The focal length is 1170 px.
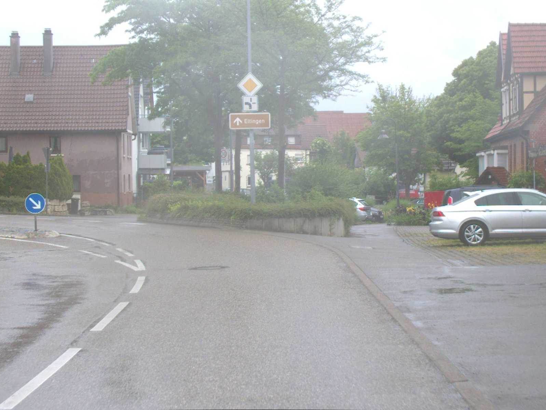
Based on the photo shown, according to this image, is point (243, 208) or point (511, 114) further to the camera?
point (511, 114)

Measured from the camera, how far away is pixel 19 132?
71653 mm

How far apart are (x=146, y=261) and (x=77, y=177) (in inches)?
1541

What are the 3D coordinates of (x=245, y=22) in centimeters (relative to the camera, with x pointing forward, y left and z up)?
(4308, 101, 670)

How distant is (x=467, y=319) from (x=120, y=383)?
4.97 metres

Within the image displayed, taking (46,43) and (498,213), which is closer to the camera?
(498,213)

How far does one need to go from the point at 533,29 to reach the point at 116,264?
36.3 metres

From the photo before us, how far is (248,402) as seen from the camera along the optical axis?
8270 mm

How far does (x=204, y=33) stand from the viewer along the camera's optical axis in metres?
43.1

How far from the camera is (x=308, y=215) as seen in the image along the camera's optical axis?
35951 mm

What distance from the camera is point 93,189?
71906mm

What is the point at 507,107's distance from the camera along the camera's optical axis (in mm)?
71002

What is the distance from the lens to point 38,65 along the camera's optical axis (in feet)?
245

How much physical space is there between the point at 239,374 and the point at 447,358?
6.27 ft

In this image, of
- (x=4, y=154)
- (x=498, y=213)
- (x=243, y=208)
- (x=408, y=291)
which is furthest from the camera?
(x=4, y=154)

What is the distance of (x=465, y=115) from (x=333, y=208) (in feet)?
136

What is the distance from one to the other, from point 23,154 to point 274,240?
33.7 m

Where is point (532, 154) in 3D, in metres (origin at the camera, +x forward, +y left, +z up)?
(52.07, -11.53, 2.22)

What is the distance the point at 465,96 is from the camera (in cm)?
7792

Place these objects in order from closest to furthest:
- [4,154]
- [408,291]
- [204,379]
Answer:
[204,379], [408,291], [4,154]

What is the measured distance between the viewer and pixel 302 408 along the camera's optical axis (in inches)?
317

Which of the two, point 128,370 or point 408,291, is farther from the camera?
point 408,291

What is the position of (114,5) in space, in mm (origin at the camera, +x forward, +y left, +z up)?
(42150, 5737, 7132)
